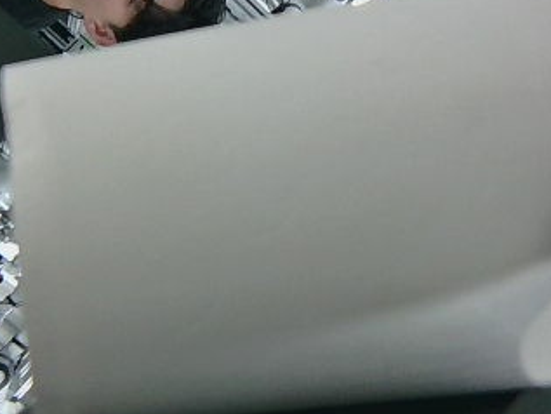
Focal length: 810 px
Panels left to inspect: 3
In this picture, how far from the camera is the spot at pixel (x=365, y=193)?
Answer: 9.5 centimetres.
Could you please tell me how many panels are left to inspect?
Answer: 3 panels
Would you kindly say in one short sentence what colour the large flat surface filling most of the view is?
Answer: The large flat surface is pale grey.
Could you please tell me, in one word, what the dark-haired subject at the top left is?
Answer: Person
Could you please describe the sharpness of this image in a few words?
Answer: Soft and somewhat blurry
